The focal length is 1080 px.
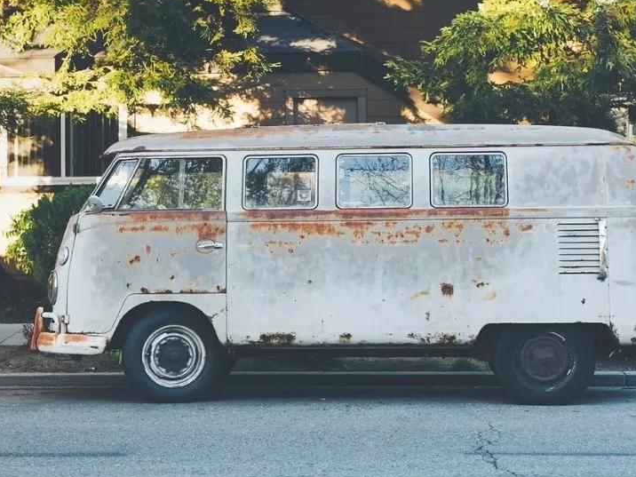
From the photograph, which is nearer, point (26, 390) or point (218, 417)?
point (218, 417)

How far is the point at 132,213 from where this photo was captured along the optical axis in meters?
9.43

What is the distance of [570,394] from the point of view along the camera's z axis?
30.4 ft

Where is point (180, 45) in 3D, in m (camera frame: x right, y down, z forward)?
(-1.74, -2.44, 13.77)

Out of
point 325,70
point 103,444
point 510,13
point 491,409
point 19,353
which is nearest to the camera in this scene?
point 103,444

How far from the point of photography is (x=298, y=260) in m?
9.33

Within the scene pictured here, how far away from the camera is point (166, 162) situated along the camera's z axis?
9534 mm

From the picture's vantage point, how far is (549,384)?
30.4 ft

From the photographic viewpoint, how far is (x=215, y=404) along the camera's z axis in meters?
9.44

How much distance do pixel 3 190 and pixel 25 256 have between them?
115 inches

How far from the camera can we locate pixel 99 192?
963 cm

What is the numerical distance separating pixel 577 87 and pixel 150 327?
6.98 metres

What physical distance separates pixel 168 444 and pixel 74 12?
23.4ft

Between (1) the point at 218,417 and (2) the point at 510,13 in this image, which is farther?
(2) the point at 510,13

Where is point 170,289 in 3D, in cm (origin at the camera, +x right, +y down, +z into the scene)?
(-126, 44, 933)

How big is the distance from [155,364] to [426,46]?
7.90 m

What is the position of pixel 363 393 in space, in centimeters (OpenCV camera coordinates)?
(43, 146, 1022)

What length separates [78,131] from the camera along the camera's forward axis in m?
18.2

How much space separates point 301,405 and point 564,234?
270 centimetres

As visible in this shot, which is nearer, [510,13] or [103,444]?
[103,444]

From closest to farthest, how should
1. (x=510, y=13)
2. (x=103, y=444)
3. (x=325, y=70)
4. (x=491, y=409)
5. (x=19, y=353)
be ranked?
(x=103, y=444)
(x=491, y=409)
(x=19, y=353)
(x=510, y=13)
(x=325, y=70)

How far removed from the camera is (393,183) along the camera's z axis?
30.6 ft

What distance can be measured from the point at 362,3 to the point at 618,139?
32.4 feet
